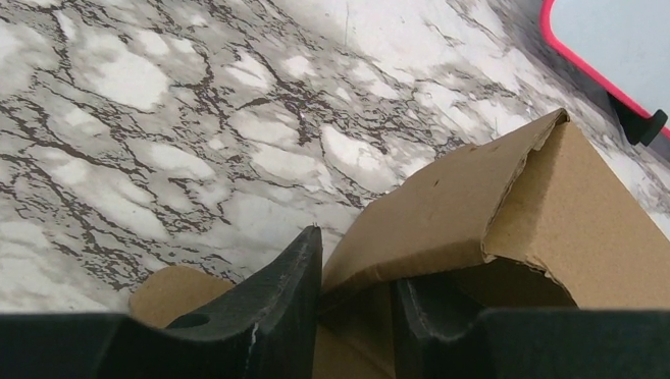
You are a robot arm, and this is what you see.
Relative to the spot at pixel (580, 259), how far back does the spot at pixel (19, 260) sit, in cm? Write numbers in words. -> three centimetres
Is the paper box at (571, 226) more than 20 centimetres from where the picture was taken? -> no
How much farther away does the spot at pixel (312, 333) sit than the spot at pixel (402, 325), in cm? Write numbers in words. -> four centimetres
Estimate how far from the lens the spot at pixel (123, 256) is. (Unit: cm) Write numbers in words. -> thirteen centimetres
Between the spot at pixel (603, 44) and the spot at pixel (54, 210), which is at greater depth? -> the spot at pixel (603, 44)
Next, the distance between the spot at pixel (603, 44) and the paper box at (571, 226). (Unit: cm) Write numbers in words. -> thirty centimetres
